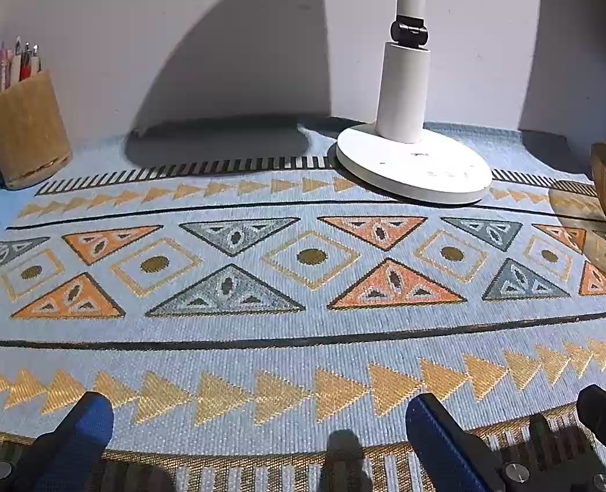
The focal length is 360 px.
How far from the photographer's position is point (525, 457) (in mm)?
122

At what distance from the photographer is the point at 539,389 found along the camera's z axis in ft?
0.50

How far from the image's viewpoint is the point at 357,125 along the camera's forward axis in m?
0.38

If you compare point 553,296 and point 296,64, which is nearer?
point 553,296

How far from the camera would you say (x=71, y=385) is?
14.0 centimetres

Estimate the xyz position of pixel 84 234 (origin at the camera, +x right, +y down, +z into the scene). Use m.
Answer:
(-0.168, -0.014, 0.241)

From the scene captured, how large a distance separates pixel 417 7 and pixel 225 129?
0.828 ft

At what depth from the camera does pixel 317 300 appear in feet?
0.64

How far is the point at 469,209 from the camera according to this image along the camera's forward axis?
0.29 m

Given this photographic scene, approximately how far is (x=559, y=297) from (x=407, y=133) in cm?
21.4

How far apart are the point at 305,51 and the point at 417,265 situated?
0.903 ft

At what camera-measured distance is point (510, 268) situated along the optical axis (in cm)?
22.9

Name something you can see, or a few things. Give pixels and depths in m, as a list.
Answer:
- wooden pen holder (25, 132): 0.290 m
- patterned mat (260, 312): 0.188 m
- white desk lamp (414, 161): 0.314 m

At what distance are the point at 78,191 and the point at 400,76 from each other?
0.33 metres

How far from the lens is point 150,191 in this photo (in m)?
0.29

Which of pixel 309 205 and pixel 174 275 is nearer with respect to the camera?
pixel 174 275

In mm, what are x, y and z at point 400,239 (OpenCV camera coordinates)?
(68, -5, 246)

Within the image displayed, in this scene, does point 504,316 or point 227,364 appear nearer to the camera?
point 227,364
